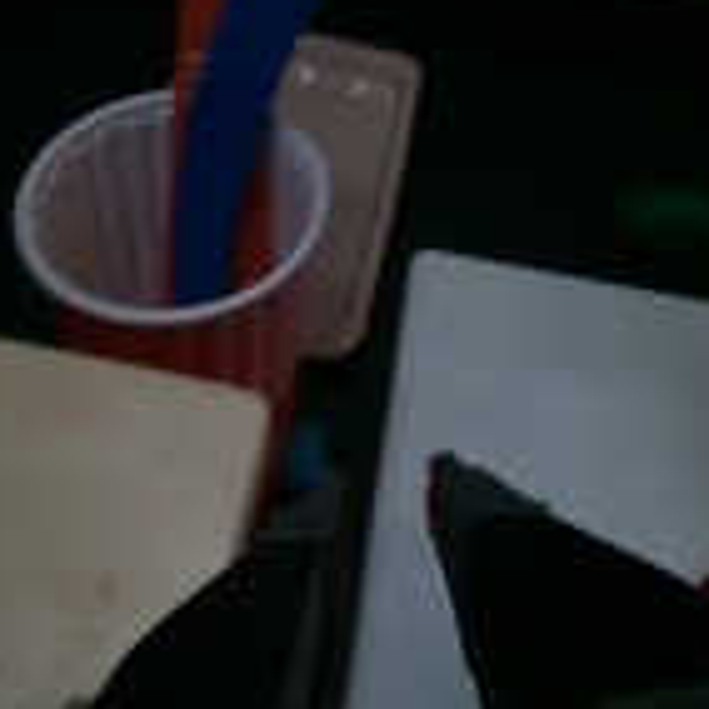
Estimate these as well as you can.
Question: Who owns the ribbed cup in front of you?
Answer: I can't tell from the photo who owns it.

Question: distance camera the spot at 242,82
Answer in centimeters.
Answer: about 27.3 centimetres

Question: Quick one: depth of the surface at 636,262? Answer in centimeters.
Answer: about 41.3 centimetres

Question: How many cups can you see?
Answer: One

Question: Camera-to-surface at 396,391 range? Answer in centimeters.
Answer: about 35.9 centimetres

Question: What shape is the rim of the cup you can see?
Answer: Round, like a ring

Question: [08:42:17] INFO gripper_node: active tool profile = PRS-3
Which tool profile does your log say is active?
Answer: PRS-3

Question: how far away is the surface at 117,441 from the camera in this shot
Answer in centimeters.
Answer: about 19.7 centimetres

